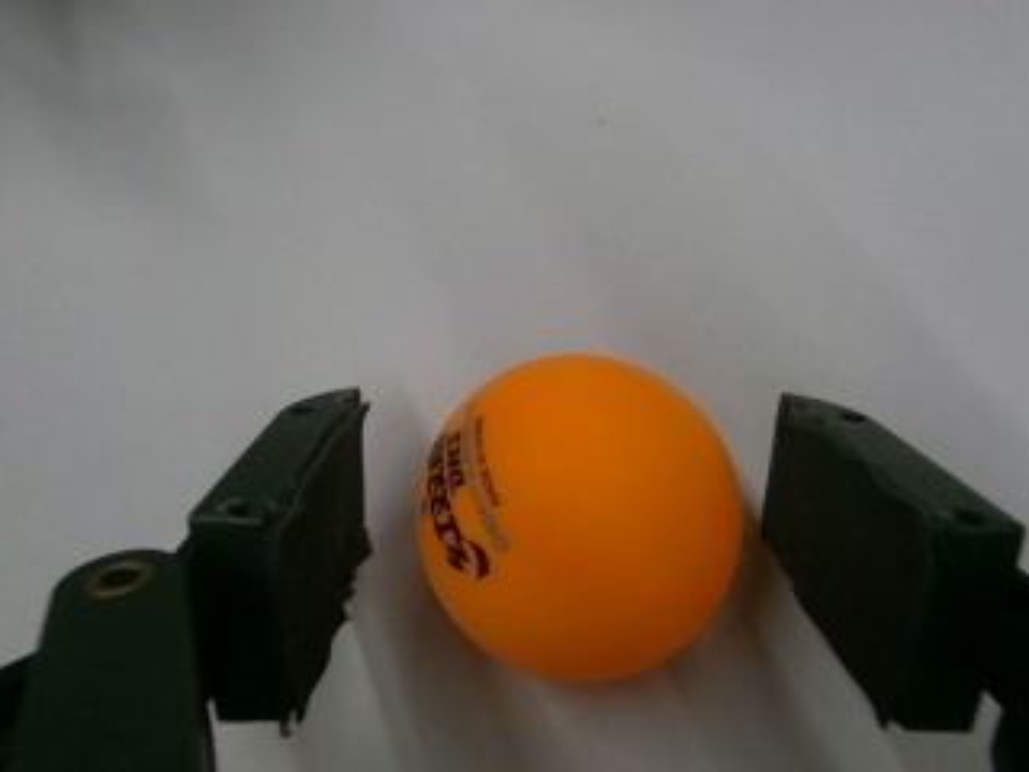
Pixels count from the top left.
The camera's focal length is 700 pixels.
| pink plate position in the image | No pink plate in view. |
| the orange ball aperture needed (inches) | 1.5 |
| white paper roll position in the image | Not in this picture. |
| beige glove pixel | Not found. |
